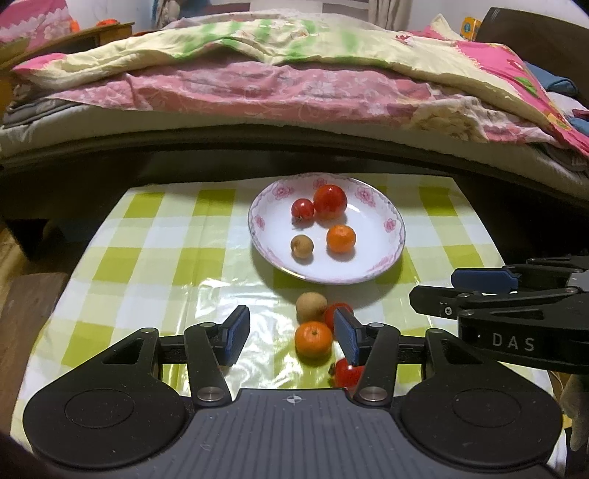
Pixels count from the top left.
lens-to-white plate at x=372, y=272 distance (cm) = 27
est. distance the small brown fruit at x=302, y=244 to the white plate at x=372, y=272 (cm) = 8
